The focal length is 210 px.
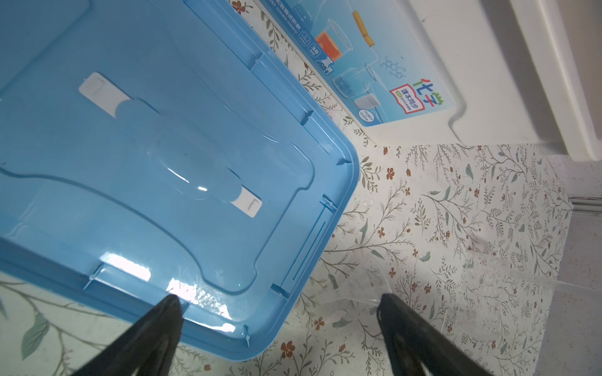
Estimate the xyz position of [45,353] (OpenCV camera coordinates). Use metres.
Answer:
(-0.177, 0.118, 0.156)

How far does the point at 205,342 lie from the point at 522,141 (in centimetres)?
30.3

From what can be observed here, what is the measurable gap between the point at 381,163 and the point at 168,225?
269 mm

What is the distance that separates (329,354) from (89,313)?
0.839ft

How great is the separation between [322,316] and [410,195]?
8.26 inches

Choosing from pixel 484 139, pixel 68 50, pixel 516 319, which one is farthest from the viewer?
pixel 516 319

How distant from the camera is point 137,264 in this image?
0.572ft

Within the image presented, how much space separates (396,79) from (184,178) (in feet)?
0.649

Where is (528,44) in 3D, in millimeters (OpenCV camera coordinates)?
(121, -65, 103)

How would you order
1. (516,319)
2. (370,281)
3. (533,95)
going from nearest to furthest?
(533,95)
(370,281)
(516,319)

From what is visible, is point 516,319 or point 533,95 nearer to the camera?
point 533,95

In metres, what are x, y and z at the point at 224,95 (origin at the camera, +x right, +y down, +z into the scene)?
(-0.055, -0.080, 0.198)

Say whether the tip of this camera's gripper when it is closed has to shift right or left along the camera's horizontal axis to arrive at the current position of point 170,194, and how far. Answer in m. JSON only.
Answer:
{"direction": "left", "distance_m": 0.096}

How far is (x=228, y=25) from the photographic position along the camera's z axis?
0.197m

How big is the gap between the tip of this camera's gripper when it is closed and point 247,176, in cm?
13.4

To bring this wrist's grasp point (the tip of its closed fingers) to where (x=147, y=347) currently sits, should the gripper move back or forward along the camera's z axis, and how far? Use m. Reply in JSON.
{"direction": "back", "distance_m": 0.023}

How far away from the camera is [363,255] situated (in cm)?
28.0

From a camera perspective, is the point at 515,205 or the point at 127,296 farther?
the point at 515,205

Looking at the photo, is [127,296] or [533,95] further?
[127,296]

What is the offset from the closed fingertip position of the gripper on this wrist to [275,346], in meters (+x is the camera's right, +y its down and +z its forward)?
(-0.007, 0.117, 0.141)

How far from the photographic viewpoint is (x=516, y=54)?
0.117 meters

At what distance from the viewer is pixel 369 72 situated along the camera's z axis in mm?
187

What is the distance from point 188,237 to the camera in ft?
0.620

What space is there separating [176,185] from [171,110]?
0.060m

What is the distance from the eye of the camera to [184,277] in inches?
7.46

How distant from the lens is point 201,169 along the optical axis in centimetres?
19.1

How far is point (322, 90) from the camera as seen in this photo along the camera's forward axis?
0.825 ft
